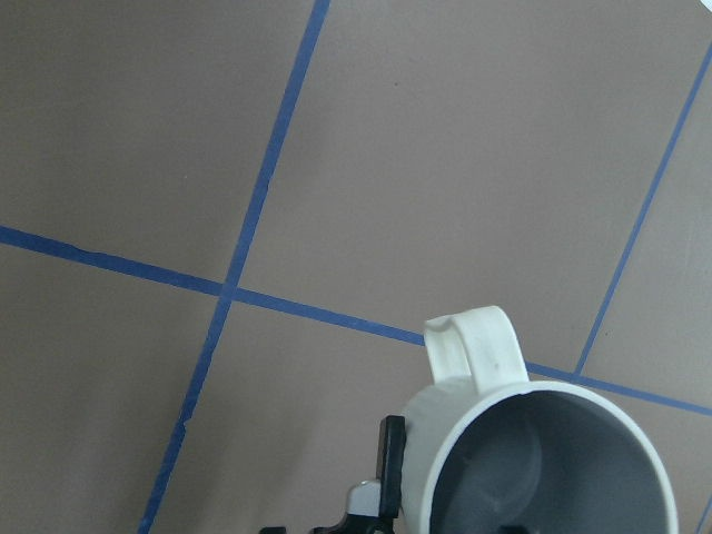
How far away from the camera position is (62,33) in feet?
0.957

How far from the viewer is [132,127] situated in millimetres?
319

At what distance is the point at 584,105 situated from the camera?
47.4 cm

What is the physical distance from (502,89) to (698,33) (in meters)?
0.256

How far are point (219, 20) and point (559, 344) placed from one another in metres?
0.431

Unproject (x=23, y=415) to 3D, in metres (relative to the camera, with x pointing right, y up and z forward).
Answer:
(-0.212, -0.093, 0.329)

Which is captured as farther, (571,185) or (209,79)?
(571,185)

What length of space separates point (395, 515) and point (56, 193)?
265mm

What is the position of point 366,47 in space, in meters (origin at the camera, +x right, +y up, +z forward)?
(0.007, 0.160, 0.371)

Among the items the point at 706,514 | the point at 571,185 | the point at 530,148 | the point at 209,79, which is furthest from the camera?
the point at 706,514

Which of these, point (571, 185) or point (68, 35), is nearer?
point (68, 35)

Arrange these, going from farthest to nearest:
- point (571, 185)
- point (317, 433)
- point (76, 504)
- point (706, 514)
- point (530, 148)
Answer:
point (706, 514) → point (571, 185) → point (530, 148) → point (317, 433) → point (76, 504)

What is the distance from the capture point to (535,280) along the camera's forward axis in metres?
0.499

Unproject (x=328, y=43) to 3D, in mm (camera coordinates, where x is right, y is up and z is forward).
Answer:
(-19, 157, 359)

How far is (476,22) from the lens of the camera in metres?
0.406

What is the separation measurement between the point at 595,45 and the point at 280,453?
1.470 feet

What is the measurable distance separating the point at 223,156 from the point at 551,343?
37.4cm

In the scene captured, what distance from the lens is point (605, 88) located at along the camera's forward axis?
48.1cm

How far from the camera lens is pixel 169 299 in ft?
1.156

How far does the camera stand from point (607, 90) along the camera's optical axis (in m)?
0.483

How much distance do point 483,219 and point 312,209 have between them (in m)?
0.161

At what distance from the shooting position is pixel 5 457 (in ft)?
1.081

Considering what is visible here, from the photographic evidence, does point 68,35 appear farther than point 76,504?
No
